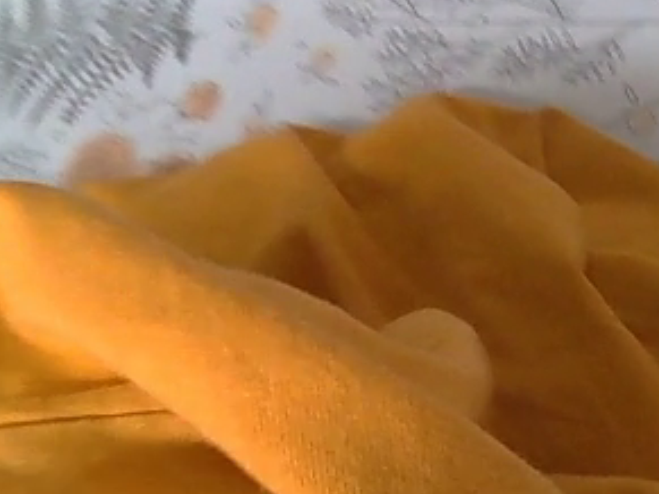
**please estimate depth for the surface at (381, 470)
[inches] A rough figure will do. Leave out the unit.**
3

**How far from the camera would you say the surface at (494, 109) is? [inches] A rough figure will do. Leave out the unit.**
12

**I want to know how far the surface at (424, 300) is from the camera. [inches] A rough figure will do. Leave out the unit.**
10

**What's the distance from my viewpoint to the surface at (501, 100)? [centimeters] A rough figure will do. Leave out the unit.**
32

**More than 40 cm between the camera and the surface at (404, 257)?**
Nope

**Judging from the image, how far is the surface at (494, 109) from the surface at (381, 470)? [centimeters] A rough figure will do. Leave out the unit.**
23

